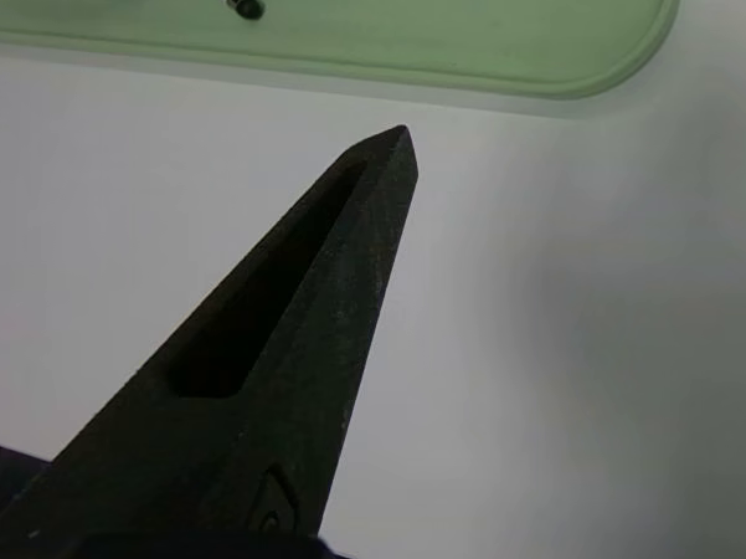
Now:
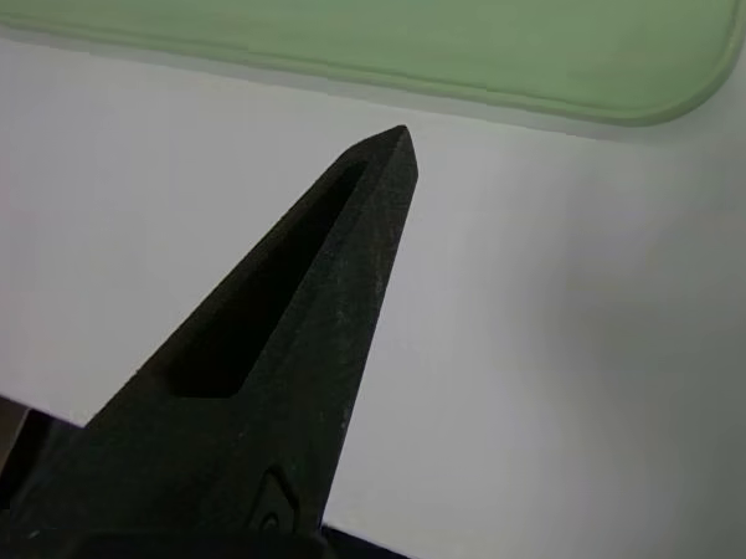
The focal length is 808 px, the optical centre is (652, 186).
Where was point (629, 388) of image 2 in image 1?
[578, 373]
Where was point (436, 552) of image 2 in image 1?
[389, 553]
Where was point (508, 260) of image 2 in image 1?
[447, 247]
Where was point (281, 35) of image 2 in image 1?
[198, 25]
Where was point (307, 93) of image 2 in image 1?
[229, 85]
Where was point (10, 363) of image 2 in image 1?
out of view
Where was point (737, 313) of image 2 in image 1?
[685, 289]
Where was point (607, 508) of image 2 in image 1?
[561, 498]
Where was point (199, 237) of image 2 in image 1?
[127, 243]
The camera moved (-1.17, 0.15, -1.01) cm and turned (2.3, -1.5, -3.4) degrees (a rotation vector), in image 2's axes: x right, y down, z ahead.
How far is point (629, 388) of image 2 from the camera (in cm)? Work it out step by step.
Same point in image 1: (578, 373)
Lens distortion: small
With the camera's turn undone = (578, 373) rotated by (-2.3, 1.5, 3.4) degrees = (587, 403)
Parallax in x = 587 - 629 = -42 px
Pixels from centre = 587 - 652 = -65 px
Depth = (focal length * move right - pixels from centre * move ahead) / parallax = (808 * (-1.17) - (-65) * (-1.01)) / (-42) = (-945.36 - 65.65) / (-42) = -1011.01 / (-42) = 24.1 cm
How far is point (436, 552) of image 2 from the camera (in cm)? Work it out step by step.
Same point in image 1: (389, 553)
Lens distortion: small
With the camera's turn undone = (389, 553) rotated by (-2.3, 1.5, 3.4) degrees = (385, 574)
Parallax in x = 385 - 436 = -51 px
Pixels from centre = 385 - 652 = -267 px
Depth = (focal length * move right - pixels from centre * move ahead) / parallax = (808 * (-1.17) - (-267) * (-1.01)) / (-51) = (-945.36 - 269.67) / (-51) = -1215.03 / (-51) = 23.8 cm
